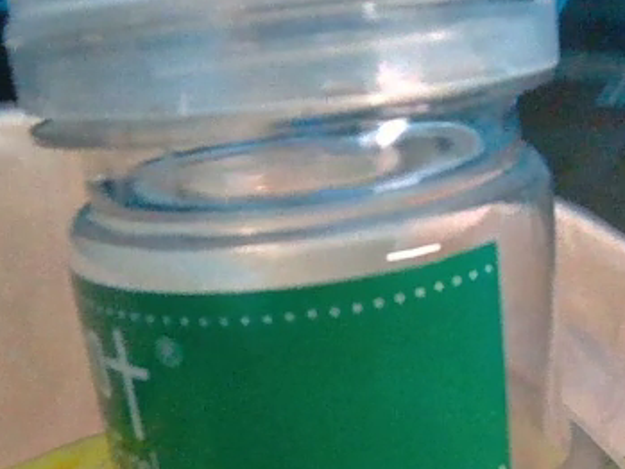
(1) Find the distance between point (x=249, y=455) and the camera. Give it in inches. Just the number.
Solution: 2.6
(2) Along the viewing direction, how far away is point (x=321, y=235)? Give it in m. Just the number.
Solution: 0.063
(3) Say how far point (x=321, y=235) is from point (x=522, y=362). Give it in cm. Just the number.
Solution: 2.7
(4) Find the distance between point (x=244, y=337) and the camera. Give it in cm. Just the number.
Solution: 6.3
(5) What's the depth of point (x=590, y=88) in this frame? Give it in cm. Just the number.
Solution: 36.5
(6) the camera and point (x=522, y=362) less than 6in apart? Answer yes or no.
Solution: yes
